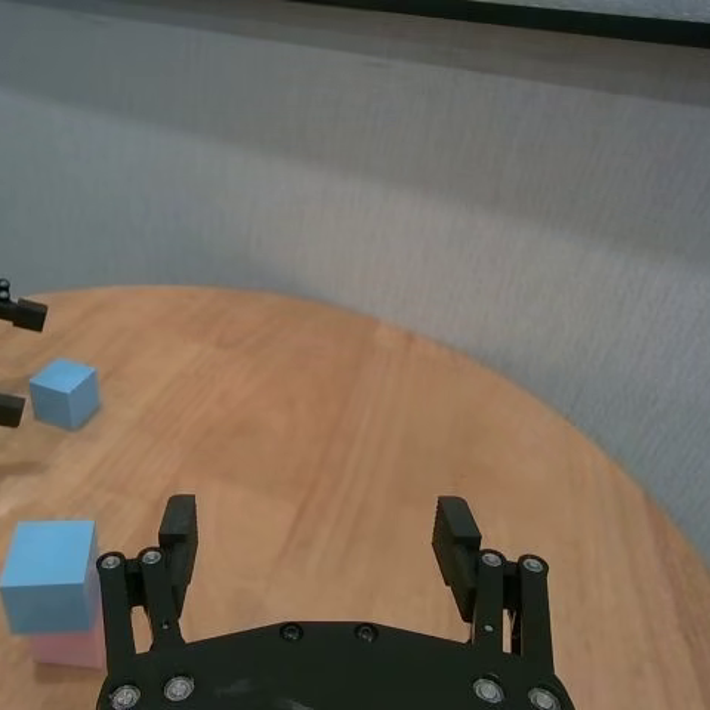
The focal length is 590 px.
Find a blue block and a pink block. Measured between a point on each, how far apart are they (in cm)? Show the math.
Blue block: at (49, 587), depth ≈ 20.8 cm
Pink block: at (79, 650), depth ≈ 23.4 cm
Difference in the image plane ≈ 3.5 cm
Depth difference = 23.4 - 20.8 = 2.6 cm
Distance = √(difference in the image plane² + depth difference²) = √(3.5² + 2.6²) = 4.4 cm
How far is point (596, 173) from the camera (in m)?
0.38
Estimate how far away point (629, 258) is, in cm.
39.3
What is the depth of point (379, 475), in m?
0.35
